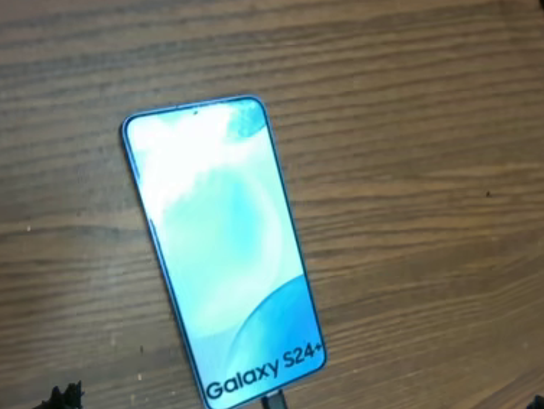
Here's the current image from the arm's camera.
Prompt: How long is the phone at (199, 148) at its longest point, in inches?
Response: I'd say 6 inches.

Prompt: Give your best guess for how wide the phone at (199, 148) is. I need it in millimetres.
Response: I'd say 74 millimetres.

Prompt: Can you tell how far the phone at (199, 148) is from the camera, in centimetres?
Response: Somewhere near 24 centimetres.

